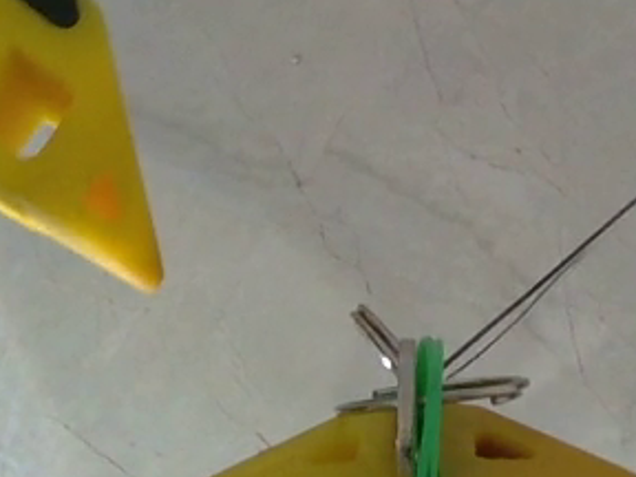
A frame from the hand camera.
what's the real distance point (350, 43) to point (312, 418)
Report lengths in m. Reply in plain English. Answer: distance from point (350, 43) to point (312, 418) is roughly 0.152 m
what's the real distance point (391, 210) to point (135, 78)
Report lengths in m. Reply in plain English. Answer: distance from point (391, 210) to point (135, 78) is roughly 0.122 m
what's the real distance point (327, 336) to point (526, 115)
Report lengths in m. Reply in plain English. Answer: distance from point (327, 336) to point (526, 115) is roughly 0.119 m
